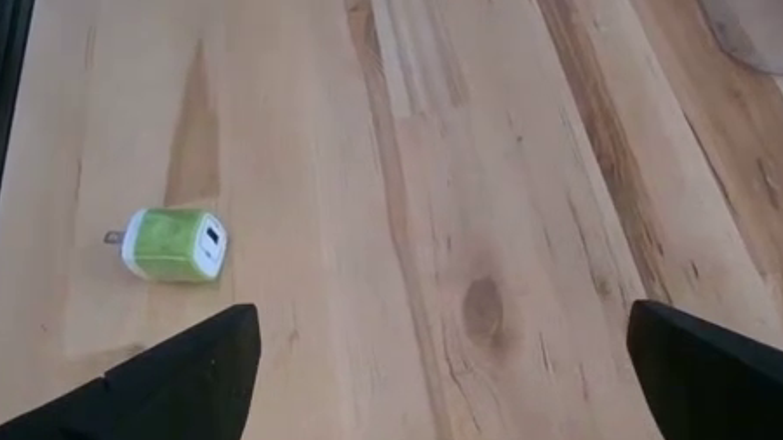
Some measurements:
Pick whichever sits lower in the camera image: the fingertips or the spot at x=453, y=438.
the spot at x=453, y=438
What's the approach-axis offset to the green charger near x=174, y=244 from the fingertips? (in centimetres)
13.1
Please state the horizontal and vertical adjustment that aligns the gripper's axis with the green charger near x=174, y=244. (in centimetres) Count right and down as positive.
-11.0, 3.8
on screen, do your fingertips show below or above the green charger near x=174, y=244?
below
